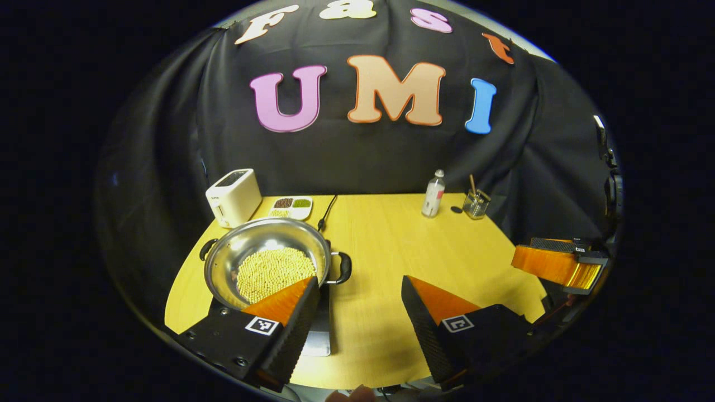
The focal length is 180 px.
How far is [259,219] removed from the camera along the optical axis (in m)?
0.393

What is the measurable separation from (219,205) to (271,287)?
363 mm

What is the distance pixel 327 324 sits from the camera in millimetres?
252

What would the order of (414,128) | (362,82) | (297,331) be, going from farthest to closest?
(414,128), (362,82), (297,331)

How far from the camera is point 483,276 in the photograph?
35.6 centimetres

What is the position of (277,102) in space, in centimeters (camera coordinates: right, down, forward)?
(-29.0, -41.8, 50.6)

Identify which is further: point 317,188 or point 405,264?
point 317,188

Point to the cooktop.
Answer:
(316, 340)

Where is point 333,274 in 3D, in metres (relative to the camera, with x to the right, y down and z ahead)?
(-0.056, 0.194, 0.392)

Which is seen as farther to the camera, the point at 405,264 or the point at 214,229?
the point at 214,229

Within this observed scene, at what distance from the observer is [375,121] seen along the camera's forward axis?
55.9 centimetres

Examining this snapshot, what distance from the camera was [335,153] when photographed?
0.632 meters

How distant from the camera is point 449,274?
38.2cm

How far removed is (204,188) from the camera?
0.624 meters

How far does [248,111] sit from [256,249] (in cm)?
57.7

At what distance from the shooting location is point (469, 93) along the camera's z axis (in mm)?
461

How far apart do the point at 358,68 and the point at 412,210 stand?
0.617 metres

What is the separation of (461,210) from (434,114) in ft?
1.451
